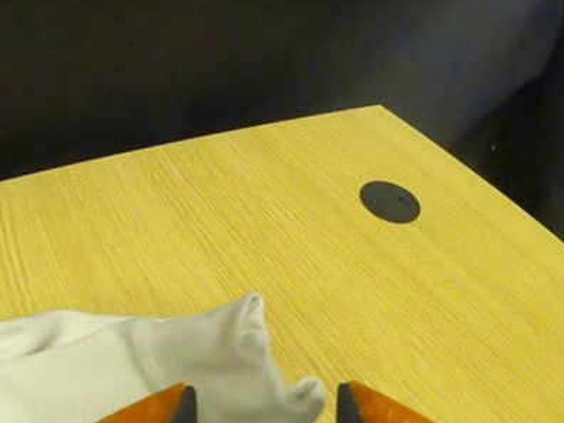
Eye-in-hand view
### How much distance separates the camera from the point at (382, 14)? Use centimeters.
39.7 centimeters

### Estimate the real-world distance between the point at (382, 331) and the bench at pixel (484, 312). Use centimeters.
7.9 centimeters

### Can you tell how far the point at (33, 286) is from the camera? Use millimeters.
235 millimeters

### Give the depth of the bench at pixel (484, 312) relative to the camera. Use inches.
10.7 inches

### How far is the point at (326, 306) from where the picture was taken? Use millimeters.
260 millimeters

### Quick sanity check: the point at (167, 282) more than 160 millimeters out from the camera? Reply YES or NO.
YES

